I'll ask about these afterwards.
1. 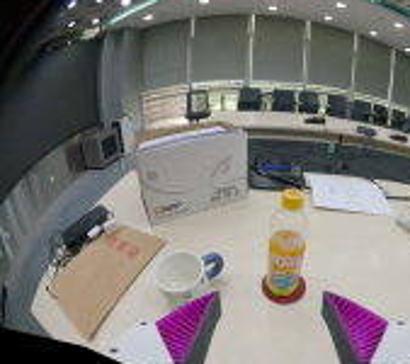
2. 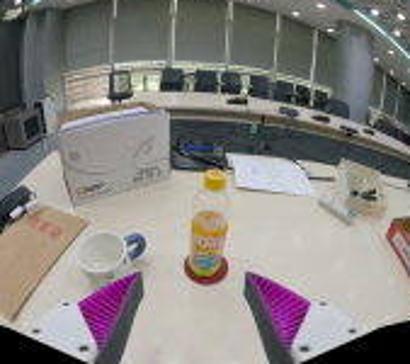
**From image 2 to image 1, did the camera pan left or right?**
Left.

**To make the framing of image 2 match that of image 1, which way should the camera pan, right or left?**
Left.

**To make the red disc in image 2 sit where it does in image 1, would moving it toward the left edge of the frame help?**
No.

